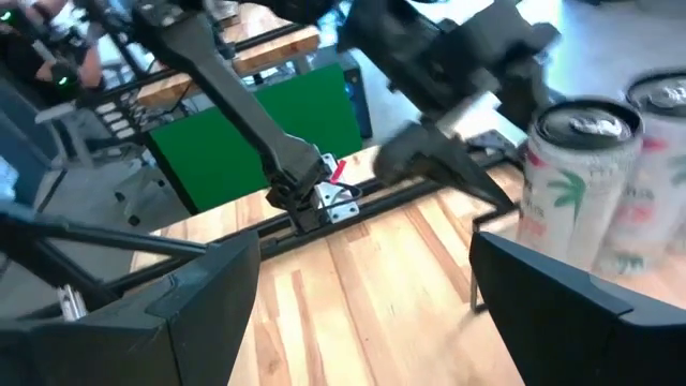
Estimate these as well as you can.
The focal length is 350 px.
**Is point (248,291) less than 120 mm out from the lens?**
yes

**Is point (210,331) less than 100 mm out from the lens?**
yes

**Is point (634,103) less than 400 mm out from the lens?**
yes

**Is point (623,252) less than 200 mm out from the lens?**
no

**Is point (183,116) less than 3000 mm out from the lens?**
yes

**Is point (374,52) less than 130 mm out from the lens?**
no

